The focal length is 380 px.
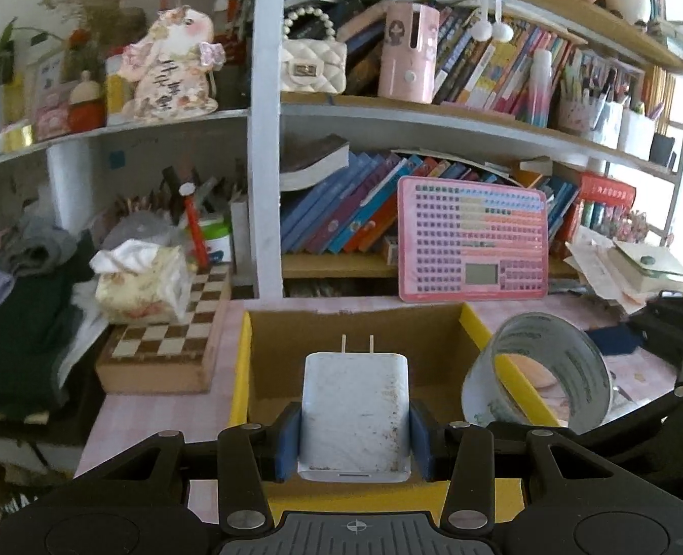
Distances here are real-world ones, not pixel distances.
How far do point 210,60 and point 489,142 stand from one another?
0.639 meters

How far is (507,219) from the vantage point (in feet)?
2.170

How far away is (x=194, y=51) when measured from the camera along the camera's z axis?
1.480 ft

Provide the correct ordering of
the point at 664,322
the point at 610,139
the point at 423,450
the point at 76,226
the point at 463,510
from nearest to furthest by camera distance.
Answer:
the point at 463,510
the point at 423,450
the point at 664,322
the point at 610,139
the point at 76,226

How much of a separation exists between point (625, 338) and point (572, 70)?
2.197 ft

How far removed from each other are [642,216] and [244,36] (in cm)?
96.4

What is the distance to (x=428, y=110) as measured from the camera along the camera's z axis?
55.8 cm

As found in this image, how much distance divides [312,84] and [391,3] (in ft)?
0.648

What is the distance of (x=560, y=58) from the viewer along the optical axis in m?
0.578

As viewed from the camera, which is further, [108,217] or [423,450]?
[108,217]

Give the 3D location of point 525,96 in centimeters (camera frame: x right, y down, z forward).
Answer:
(34.7, -36.0, 61.0)

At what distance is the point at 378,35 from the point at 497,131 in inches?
11.75

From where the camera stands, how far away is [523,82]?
0.601 metres

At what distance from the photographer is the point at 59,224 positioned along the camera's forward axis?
22.62 inches

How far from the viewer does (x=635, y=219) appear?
73.5 cm

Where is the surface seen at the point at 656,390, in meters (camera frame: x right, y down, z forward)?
(0.500, 0.164, 0.425)

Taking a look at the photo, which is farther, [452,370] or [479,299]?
[479,299]

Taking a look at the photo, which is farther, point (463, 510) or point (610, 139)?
point (610, 139)

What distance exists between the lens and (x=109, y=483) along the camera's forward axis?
0.200 ft

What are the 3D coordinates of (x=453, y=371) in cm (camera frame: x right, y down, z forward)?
(13.1, 10.8, 41.9)

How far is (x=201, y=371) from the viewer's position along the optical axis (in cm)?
40.1

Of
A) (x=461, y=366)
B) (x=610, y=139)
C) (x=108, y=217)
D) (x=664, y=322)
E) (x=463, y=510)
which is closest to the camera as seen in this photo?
(x=463, y=510)
